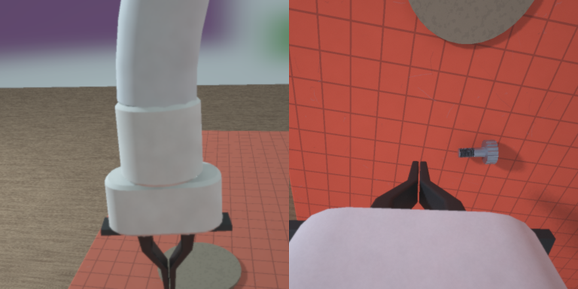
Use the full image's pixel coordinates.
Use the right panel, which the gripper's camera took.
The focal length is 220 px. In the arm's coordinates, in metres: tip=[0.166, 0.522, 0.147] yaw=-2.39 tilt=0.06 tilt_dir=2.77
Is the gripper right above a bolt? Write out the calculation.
Bolt: pixel (483, 152)
Spot straight below the gripper: (418, 126)
Gap right in the picture ≈ 0.063 m
Gap up in the picture ≈ -0.018 m
Picture right, in the arm's axes = (cos(yaw), sin(yaw)) = (cos(-2.39), sin(-2.39)) = (-0.731, -0.683)
Picture up, in the arm's axes = (-sin(yaw), cos(yaw)) = (0.683, -0.731)
Move = gap right · picture right + gap up · picture up = 0.063 · (-0.731, -0.683) + (-0.018) · (0.683, -0.731) = (-0.058, -0.030) m
New position = tip + move = (0.166, 0.522) + (-0.058, -0.030) = (0.108, 0.492) m
Distance to move = √((-0.058)² + (-0.030)²) = 0.065 m
Lined up (within 0.02 m)? 0.065 ≥ 0.02, so no
